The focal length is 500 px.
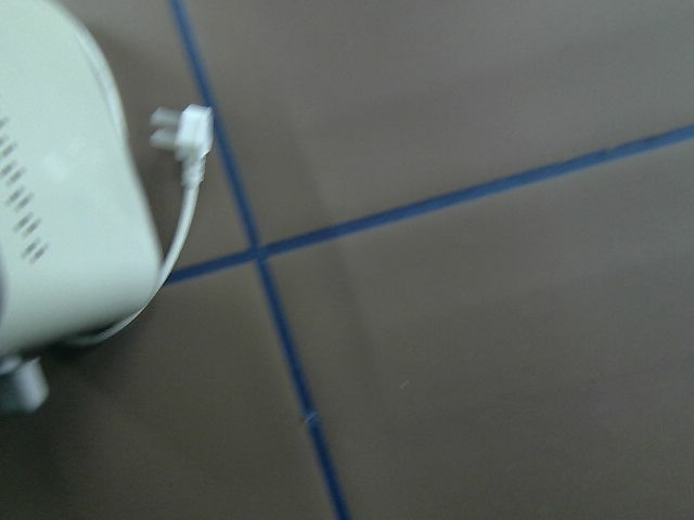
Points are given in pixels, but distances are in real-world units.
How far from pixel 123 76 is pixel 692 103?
0.397m

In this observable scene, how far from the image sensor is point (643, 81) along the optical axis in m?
0.336

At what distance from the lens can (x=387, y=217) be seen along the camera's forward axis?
35.3 cm

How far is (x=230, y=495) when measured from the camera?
1.217ft

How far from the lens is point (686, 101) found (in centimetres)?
33.2

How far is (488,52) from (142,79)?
0.248 m

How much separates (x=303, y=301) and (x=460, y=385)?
12.5 centimetres

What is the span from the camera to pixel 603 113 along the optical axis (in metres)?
0.339

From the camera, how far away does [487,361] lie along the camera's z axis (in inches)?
13.72

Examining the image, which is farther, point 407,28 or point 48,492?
point 48,492

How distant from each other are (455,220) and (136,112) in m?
0.244

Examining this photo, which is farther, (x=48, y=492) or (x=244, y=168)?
(x=48, y=492)

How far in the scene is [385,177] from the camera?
0.353 metres

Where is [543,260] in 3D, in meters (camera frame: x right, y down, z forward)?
(0.133, -0.002, 0.343)

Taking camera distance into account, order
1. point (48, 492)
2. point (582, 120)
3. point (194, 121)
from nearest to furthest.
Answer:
point (582, 120) < point (194, 121) < point (48, 492)

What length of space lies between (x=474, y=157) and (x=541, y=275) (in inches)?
3.65

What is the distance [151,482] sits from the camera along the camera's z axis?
1.237 ft

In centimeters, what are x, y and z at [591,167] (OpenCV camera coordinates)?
(16.5, -6.5, 34.0)

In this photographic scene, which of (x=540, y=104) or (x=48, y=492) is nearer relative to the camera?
(x=540, y=104)

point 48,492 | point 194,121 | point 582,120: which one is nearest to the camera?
point 582,120

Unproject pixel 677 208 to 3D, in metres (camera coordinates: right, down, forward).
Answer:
(0.220, -0.036, 0.335)

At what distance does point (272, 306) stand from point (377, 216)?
9.9 centimetres

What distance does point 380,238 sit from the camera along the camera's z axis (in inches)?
13.95
